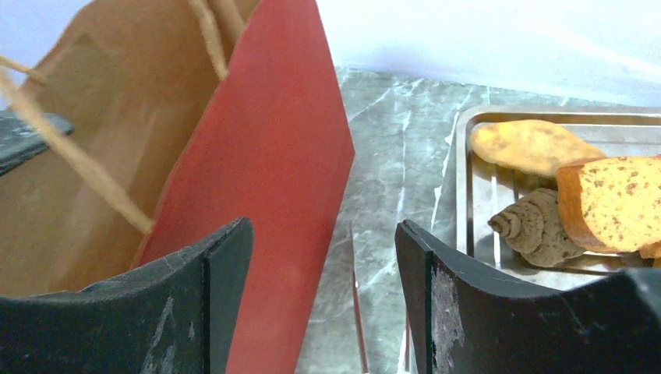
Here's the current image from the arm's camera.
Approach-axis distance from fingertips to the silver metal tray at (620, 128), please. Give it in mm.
219 mm
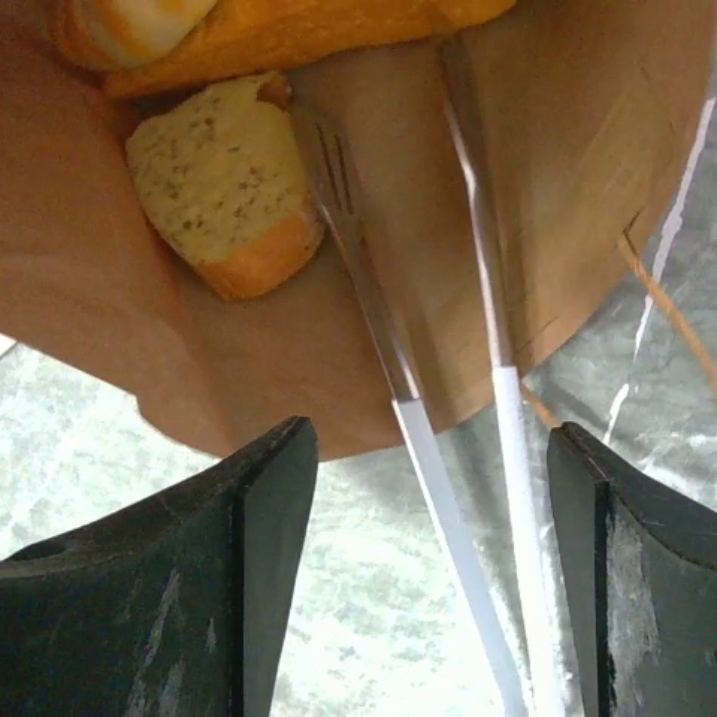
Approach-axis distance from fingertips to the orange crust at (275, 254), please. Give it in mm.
138 mm
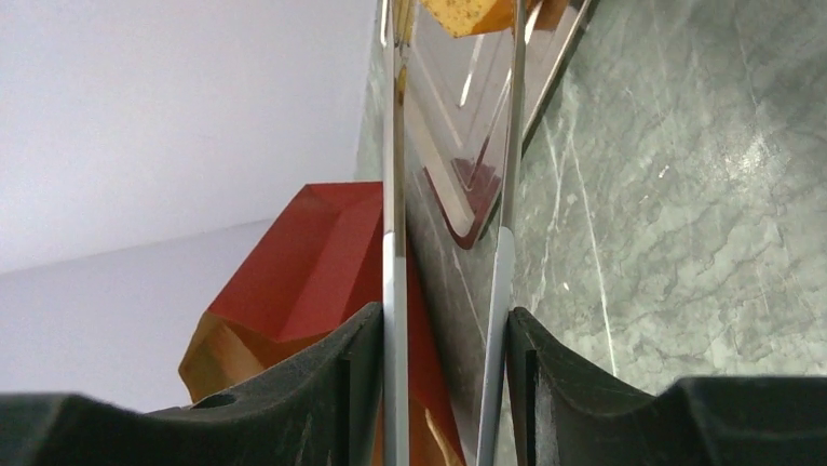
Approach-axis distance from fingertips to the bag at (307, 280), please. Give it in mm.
180 mm
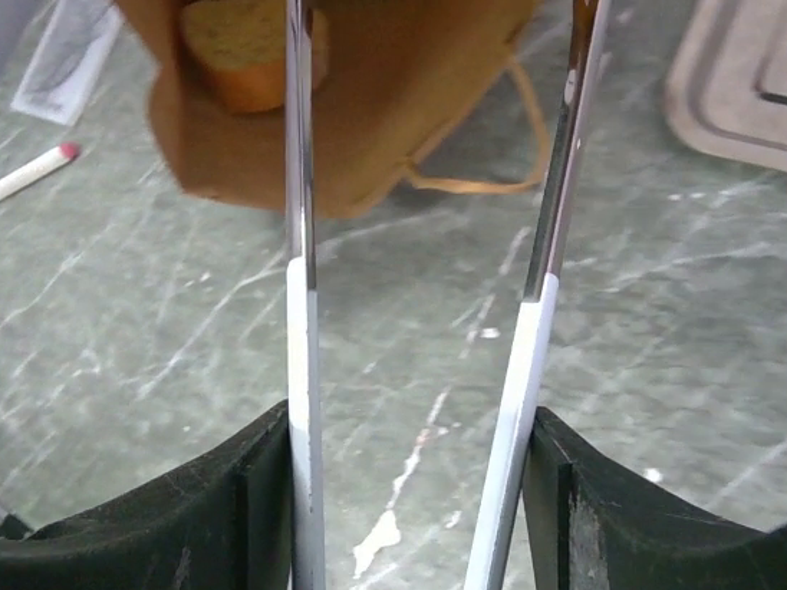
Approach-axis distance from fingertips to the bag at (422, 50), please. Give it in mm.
286 mm
